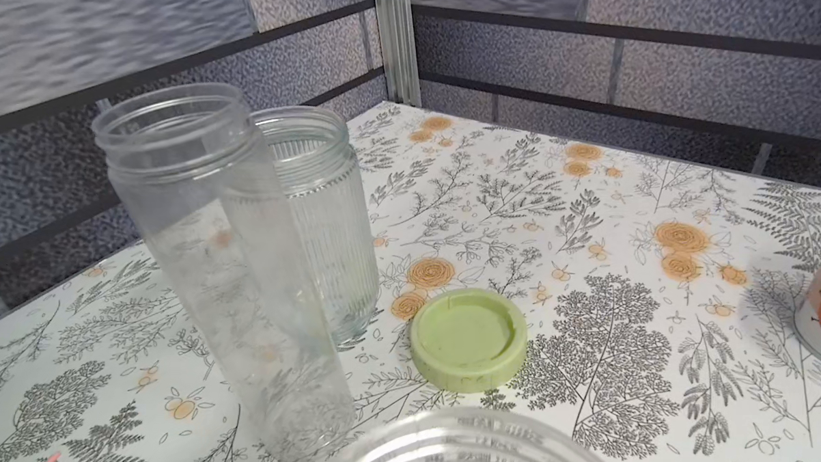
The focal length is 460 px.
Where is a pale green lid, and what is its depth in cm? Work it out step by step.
Position in the image: (468, 329)
Endpoints: (412, 345), (527, 335)
Apparent size = √((527 − 412)² + (345 − 335)²) = 115 px
True size ≈ 7.6 cm
Depth = focal length × true size ÷ apparent size = 460 × 7.6 ÷ 115 = 30.4 cm
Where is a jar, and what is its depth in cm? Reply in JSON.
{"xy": [304, 133], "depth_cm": 28.2}
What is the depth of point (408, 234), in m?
0.424
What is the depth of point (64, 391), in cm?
30.5
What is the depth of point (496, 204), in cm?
45.6
